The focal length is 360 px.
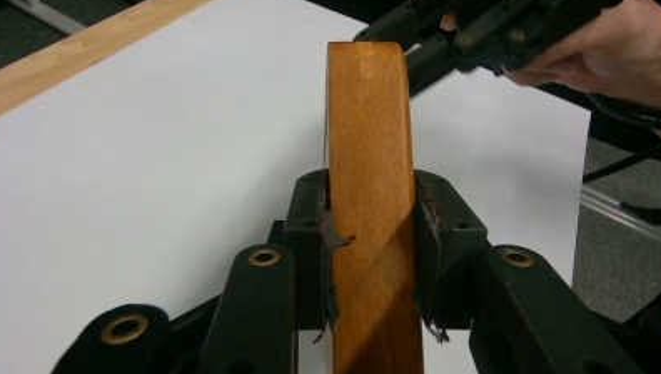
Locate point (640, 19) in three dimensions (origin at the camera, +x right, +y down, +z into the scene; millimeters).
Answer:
(157, -85, 181)

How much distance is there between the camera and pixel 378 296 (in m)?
0.086

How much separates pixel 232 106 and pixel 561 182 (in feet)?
1.117

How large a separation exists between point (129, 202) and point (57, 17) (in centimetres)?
170.2

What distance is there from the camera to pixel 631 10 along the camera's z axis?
0.584ft

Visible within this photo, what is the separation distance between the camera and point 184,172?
12.33 inches

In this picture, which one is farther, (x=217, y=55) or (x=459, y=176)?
(x=217, y=55)

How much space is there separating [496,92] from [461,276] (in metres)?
0.425

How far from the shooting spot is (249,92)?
387mm

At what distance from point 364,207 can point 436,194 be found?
0.72 inches

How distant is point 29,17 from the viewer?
1519 millimetres

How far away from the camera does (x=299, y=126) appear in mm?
365

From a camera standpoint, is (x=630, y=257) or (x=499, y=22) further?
(x=630, y=257)

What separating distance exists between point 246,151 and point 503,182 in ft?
0.813

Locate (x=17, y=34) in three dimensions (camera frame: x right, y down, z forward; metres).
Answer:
(-1.238, -0.605, 1.447)

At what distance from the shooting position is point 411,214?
3.58 inches

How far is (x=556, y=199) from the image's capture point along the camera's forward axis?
343 mm

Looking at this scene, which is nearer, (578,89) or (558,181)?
(578,89)

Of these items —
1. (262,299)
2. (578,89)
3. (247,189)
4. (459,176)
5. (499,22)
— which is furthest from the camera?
(459,176)

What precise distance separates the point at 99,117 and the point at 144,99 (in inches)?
1.75

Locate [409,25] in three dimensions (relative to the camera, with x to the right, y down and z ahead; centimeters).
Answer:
(4.4, -8.9, 20.0)

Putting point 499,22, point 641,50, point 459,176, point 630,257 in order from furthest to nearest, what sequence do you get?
point 630,257 > point 459,176 > point 641,50 > point 499,22

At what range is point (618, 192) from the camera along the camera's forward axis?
119.6cm
